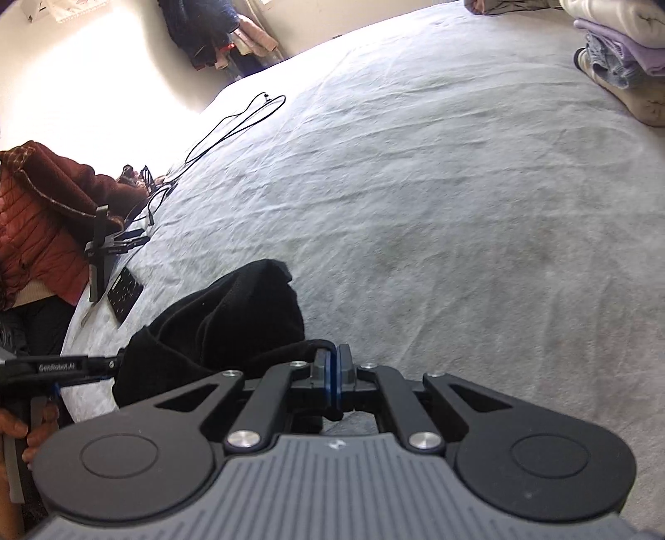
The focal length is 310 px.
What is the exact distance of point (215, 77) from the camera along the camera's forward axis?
2132 millimetres

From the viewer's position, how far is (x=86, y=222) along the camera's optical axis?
61.4 cm

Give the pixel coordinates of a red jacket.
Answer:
(37, 232)

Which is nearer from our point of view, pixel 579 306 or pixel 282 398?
pixel 282 398

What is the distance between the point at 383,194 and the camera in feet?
0.881

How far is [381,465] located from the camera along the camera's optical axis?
48 millimetres

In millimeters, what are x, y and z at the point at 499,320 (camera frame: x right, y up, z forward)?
(92, -25, 155)

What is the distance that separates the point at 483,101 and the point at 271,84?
935 millimetres

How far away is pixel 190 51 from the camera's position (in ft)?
5.729

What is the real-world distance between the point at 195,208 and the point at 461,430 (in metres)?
0.541

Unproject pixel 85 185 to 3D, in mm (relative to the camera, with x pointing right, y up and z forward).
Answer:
(-707, 257, 638)

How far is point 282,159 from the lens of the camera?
430 millimetres

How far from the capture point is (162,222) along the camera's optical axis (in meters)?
0.557

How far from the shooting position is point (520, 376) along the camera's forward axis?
0.431 feet

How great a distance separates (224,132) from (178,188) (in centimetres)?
25.1

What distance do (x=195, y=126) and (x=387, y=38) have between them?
972mm

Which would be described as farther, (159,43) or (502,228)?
(159,43)

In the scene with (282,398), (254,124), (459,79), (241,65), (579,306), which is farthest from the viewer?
(241,65)
